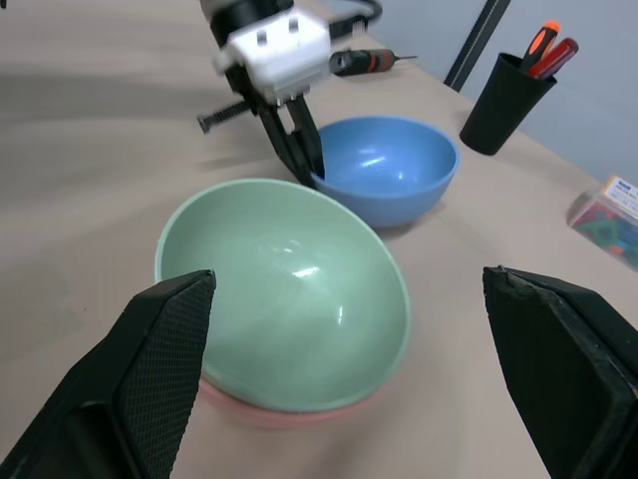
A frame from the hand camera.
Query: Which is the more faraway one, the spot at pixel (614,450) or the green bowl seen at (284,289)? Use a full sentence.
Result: Of the two, the spot at pixel (614,450) and the green bowl seen at (284,289), the farther is the green bowl seen at (284,289).
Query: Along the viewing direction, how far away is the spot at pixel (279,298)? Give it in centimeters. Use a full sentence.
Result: The estimated depth of the spot at pixel (279,298) from the camera is 25.7cm.
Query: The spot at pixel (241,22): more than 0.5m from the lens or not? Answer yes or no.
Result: No.
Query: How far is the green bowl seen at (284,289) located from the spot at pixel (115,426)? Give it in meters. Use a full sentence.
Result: The distance separating the green bowl seen at (284,289) and the spot at pixel (115,426) is roughly 0.206m.
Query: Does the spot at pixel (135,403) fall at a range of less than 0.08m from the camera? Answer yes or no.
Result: Yes.
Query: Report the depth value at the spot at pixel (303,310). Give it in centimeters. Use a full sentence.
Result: Seen from the camera, the spot at pixel (303,310) lies at a depth of 25.6cm.
